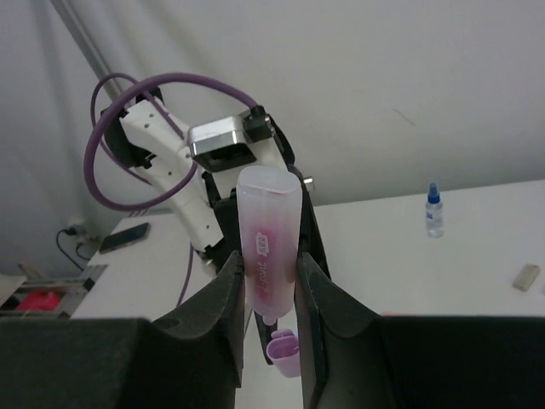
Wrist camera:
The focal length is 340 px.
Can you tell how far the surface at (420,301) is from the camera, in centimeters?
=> 59.3 cm
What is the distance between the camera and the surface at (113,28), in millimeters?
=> 802 mm
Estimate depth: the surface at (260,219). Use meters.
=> 0.118 m
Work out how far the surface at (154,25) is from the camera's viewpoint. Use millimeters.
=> 777 mm
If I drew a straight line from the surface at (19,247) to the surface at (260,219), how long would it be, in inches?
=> 70.4 in
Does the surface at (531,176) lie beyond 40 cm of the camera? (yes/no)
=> yes
